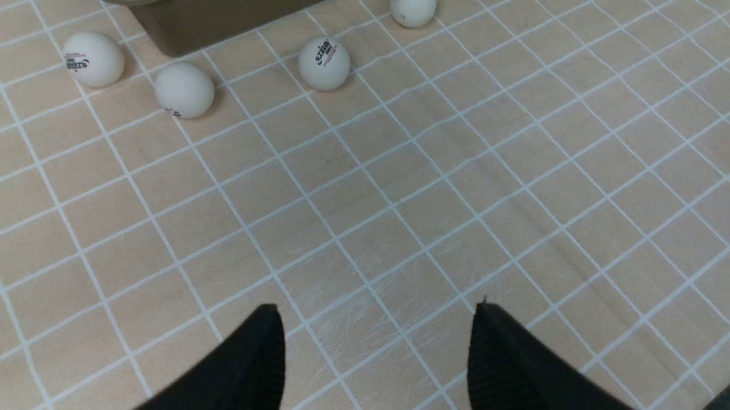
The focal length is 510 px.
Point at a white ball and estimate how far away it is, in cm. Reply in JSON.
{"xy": [92, 52], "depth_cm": 36.3}
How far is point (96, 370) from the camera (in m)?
0.300
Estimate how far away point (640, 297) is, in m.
0.357
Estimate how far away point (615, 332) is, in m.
0.344
